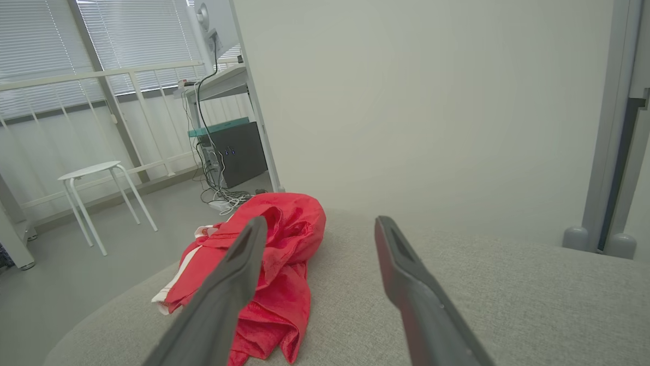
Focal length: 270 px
point (271,121) z-depth (metres): 1.03
point (91,44) depth value (metres): 2.20
distance camera to point (172,46) (metres): 2.56
viewer distance to point (170,54) (metres): 2.56
viewer distance to point (555,281) (metres): 0.26
point (171,98) z distance from camera (metres): 2.52
